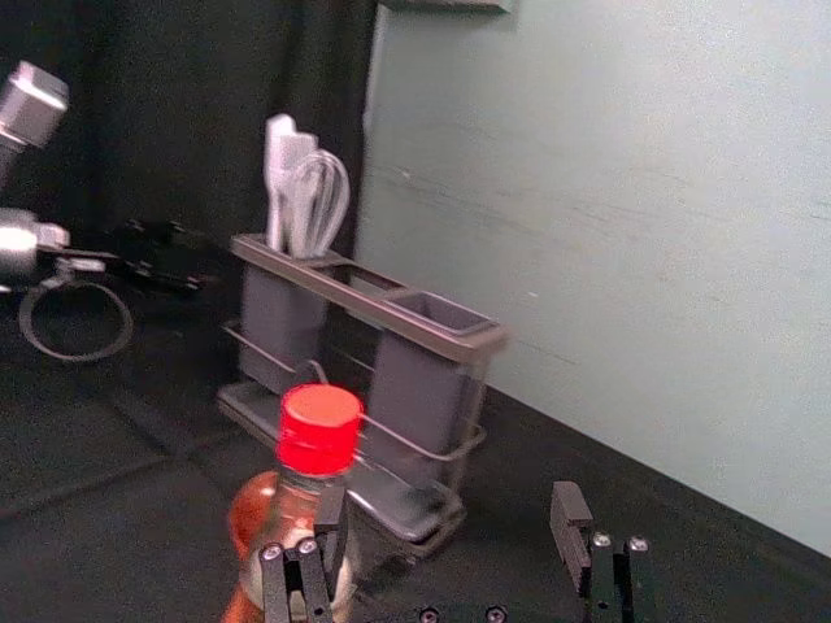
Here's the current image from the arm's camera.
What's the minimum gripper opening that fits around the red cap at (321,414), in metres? 0.03 metres
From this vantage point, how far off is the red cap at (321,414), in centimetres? 18 centimetres
